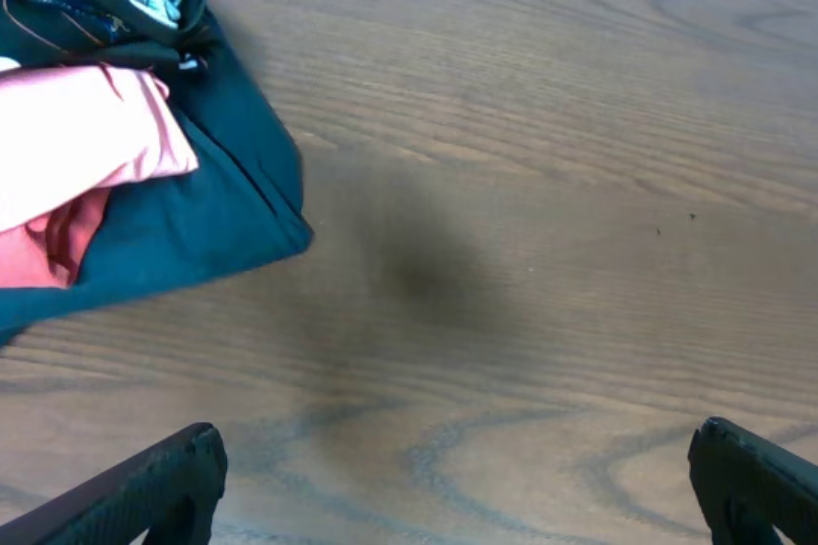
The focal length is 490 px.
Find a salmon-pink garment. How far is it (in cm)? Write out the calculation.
Position in the image: (78, 130)
Edges: (43, 70), (82, 192)
Apparent size = √((82 - 43)² + (192 - 70)²) = 128 px
Actual size ≈ 5.4 cm
Depth = focal length × actual size / apparent size = 490 × 5.4 / 128 = 20.7 cm
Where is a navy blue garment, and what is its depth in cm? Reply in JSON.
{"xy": [199, 226], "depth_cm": 27.5}
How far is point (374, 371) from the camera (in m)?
0.307
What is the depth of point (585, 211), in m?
0.387
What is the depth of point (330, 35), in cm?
41.3
